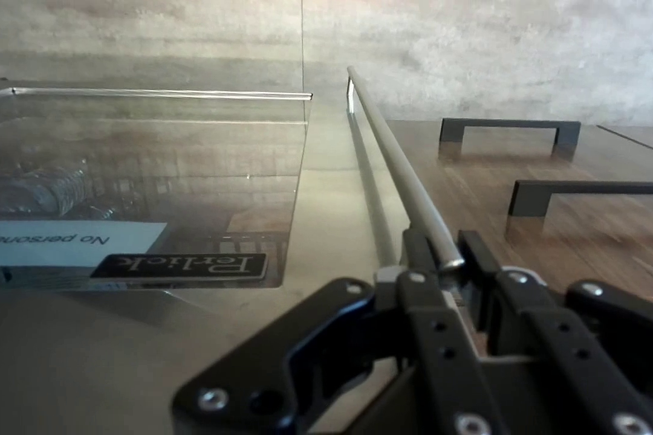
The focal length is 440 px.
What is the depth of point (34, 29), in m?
0.784
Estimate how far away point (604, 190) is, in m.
0.411
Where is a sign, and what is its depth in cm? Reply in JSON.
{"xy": [123, 266], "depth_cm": 21.7}
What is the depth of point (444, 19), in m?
0.823
